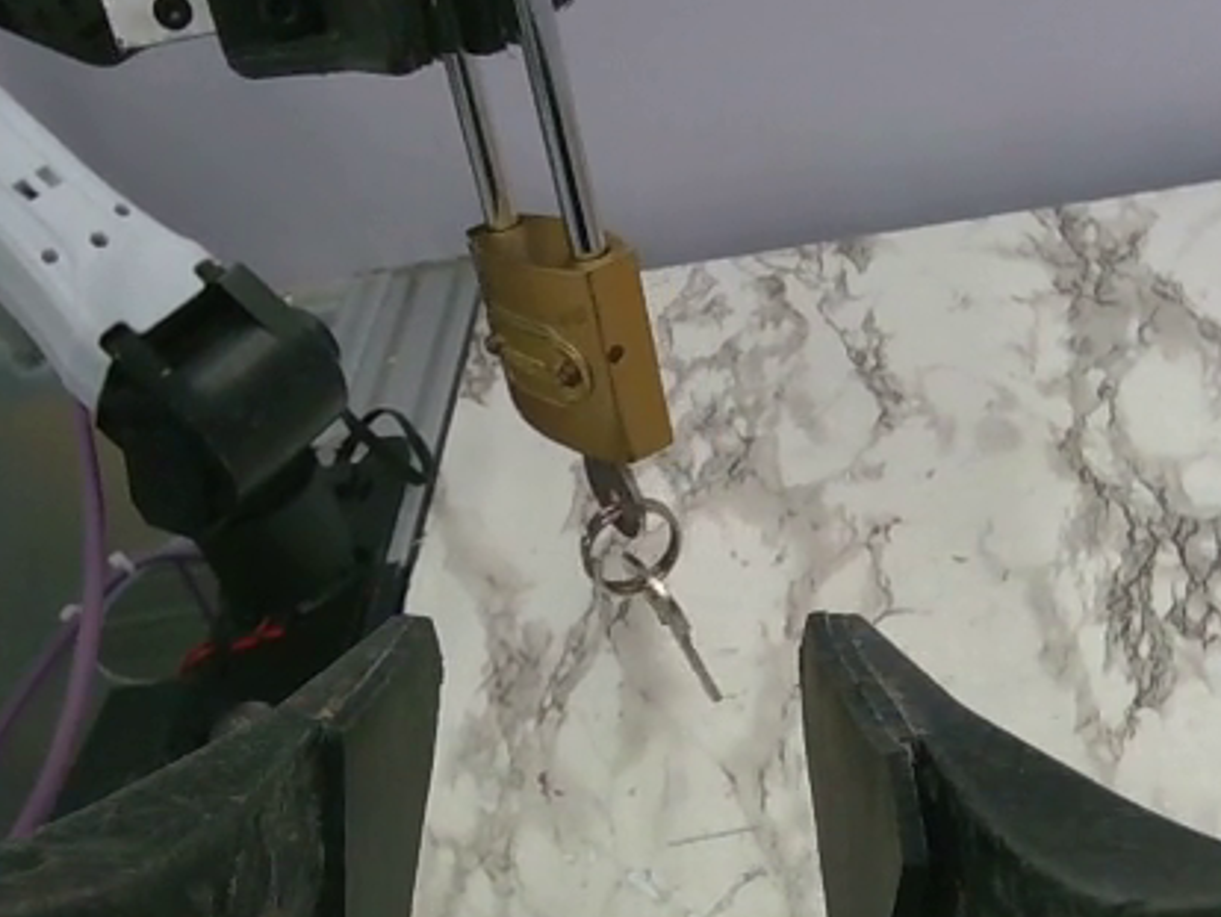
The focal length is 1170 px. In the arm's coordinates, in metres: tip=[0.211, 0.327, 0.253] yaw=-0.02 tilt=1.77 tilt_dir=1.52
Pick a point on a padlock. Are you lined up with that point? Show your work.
Padlock: at (561, 284)
Where the gripper would land if lowered straight down: below the image
Error right in the image ≈ 0.001 m
Error up in the image ≈ 0.017 m
Image right, in the arm's axes = (cos(yaw), sin(yaw)) = (cos(-0.02), sin(-0.02)) = (1.000, -0.020)
Image up, in the arm's axes = (-sin(yaw), cos(yaw)) = (0.020, 1.000)
Move = error right * image right + error up * image up = 0.001 * (1.000, -0.020) + 0.017 * (0.020, 1.000) = (0.001, 0.017) m
Goal = tip + move = (0.211, 0.327) + (0.001, 0.017) = (0.212, 0.344) m
Length of the move = sqrt(0.001^2 + 0.017^2) = 0.017 m
Lined up (within 0.02 m)? 0.017 < 0.02, so yes
